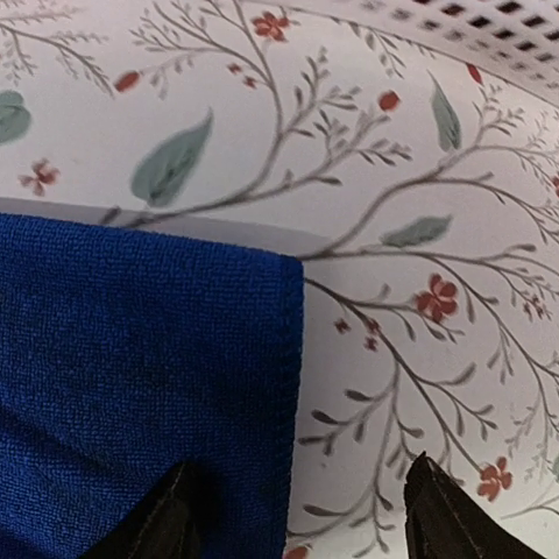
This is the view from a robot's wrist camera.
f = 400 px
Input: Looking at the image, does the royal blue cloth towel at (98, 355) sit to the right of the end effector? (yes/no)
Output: no
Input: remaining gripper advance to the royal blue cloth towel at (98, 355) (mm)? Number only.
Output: 11
